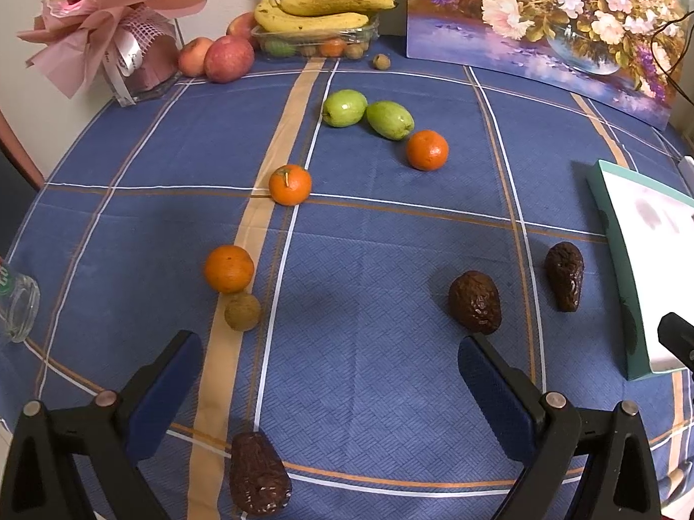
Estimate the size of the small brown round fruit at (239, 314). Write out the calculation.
Physical size ≈ 2.7 cm
Endpoints: (228, 326), (256, 298)
Size in pixels = √((256 − 228)² + (326 − 298)²) = 40 px
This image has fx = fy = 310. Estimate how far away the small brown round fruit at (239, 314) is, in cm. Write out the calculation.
Distance = focal length × physical size ÷ size in pixels = 310 × 2.7 ÷ 40 = 20.9 cm
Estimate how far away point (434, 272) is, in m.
0.221
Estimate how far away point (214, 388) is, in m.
0.188
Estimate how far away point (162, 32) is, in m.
0.307
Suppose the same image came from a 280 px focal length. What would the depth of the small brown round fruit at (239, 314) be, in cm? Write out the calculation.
Distance = focal length × physical size ÷ size in pixels = 280 × 2.7 ÷ 40 = 18.9 cm
